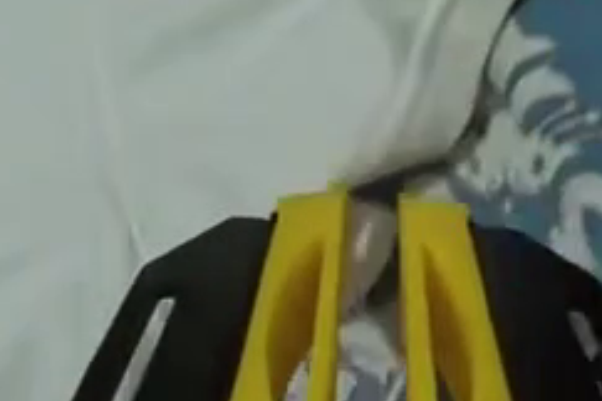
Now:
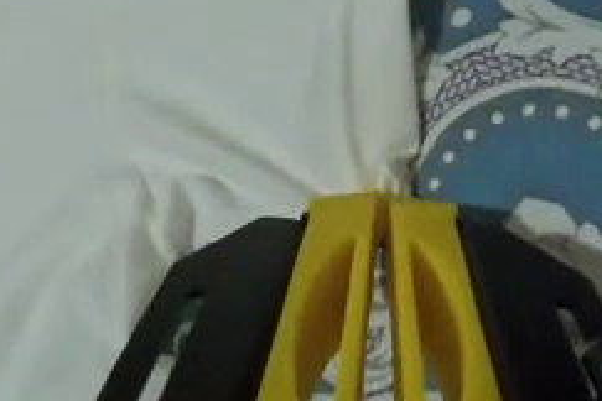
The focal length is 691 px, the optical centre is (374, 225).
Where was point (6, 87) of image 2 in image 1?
out of view
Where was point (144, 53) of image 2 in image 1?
[153, 92]
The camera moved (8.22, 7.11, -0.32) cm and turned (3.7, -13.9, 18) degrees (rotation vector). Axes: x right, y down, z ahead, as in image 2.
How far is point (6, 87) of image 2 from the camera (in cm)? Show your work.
Same point in image 1: out of view, so can't triangulate
Estimated depth ≈ 42.7 cm
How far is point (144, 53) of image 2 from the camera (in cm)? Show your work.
Same point in image 1: (153, 92)
Lens distortion: too large to triangulate
Estimated depth ≈ 34.6 cm
